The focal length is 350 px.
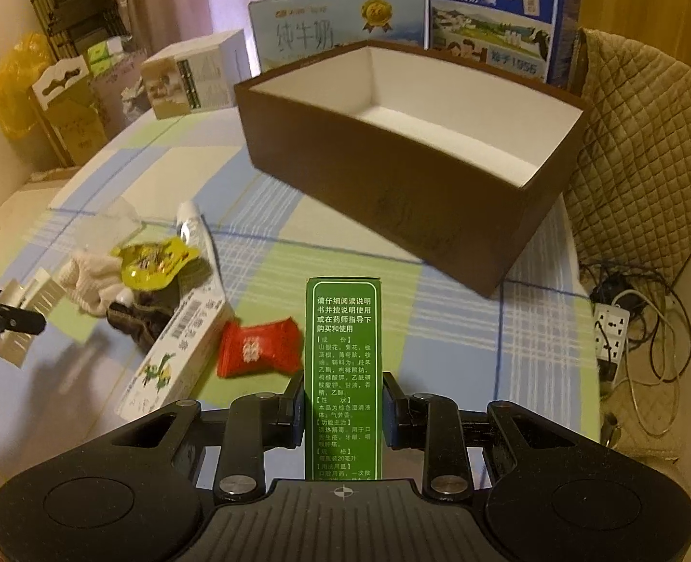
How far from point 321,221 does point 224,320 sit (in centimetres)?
14.9

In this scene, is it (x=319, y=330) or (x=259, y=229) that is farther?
(x=259, y=229)

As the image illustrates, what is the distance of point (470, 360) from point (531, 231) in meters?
0.14

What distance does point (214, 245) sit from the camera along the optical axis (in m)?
0.36

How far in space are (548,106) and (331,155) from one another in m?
0.27

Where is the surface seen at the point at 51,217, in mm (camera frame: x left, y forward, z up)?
(490, 451, 112)

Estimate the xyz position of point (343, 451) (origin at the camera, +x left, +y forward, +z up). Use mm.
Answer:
(1, 116, -59)

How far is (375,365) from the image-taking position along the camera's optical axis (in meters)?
0.12

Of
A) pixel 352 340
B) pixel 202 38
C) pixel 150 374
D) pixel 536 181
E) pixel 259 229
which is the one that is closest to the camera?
pixel 352 340

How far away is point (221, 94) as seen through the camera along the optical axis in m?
0.58

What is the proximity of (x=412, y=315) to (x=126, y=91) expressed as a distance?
51.03 inches

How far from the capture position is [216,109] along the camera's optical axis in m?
0.60

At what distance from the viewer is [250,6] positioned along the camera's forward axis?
43.7 centimetres

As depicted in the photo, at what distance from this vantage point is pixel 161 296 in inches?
11.62

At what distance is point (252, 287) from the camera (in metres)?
0.32

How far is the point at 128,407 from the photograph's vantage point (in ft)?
0.71

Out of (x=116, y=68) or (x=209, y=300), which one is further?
(x=116, y=68)

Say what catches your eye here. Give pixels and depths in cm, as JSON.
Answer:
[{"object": "brown box", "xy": [391, 168], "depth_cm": 27.8}, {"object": "green medicine box", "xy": [344, 371], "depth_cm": 12.3}]
